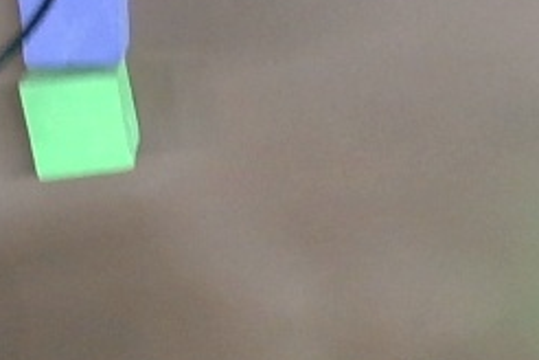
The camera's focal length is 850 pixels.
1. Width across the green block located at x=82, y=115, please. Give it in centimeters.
Around 6.4 cm
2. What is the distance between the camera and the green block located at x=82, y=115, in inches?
Around 19.7 in
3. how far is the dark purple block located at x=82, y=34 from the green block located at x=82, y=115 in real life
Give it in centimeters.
Around 4.8 cm
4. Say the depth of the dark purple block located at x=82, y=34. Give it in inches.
Around 19.4 in
